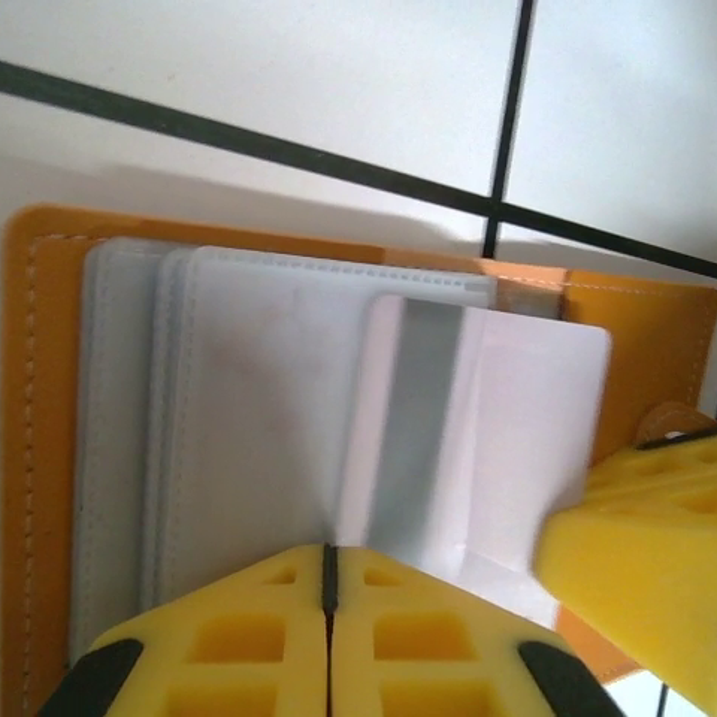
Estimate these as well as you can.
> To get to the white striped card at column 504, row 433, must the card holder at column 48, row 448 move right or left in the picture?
right
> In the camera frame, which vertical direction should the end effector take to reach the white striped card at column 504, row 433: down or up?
up
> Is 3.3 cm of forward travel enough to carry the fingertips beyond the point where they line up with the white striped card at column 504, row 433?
Yes
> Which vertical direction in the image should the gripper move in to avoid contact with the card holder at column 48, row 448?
down
